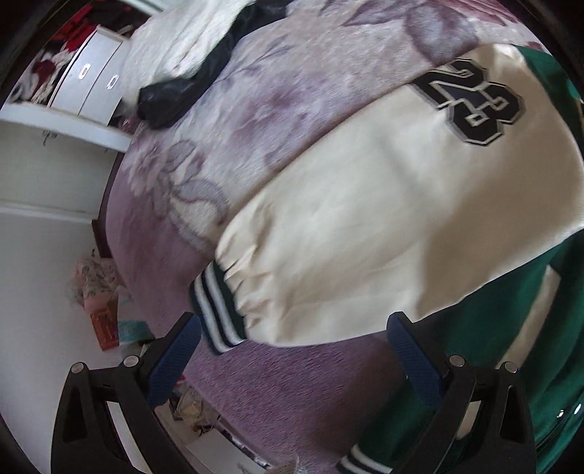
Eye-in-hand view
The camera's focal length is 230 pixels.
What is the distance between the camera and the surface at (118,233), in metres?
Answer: 0.402 m.
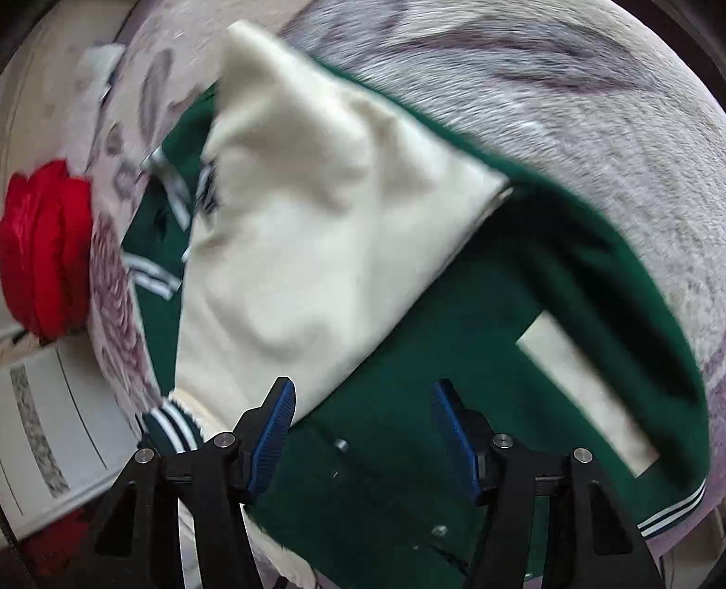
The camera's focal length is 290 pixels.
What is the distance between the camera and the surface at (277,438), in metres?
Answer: 0.087 m.
